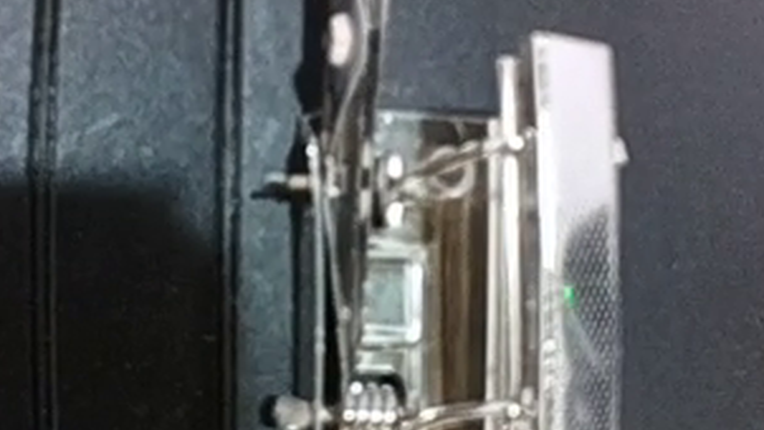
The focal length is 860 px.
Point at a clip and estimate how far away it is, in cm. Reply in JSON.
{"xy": [459, 413], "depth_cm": 9.5}
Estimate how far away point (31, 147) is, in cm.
8.3
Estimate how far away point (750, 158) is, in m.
0.111
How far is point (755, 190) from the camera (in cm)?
11.2
